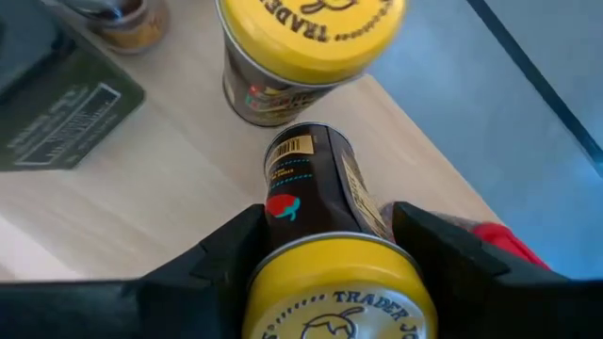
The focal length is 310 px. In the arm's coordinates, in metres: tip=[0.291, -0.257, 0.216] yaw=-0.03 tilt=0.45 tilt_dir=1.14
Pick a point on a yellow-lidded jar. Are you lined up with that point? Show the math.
Yellow-lidded jar: pixel (320, 236)
Spot straight below the gripper: (330, 221)
Error right in the image ≈ -0.013 m
Error up in the image ≈ 0.002 m
Image right, in the arm's axes = (cos(yaw), sin(yaw)) = (cos(-0.03), sin(-0.03)) = (1.000, -0.030)
Image up, in the arm's axes = (-sin(yaw), cos(yaw)) = (0.030, 1.000)
Move = error right × image right + error up × image up = -0.013 × (1.000, -0.030) + 0.002 × (0.030, 1.000) = (-0.013, 0.002) m
Target = tip + move = (0.291, -0.257) + (-0.013, 0.002) = (0.278, -0.255) m
Length of the move = √((-0.013)² + 0.002²) = 0.013 m
Lined up (within 0.02 m)? 0.013 < 0.02, so yes
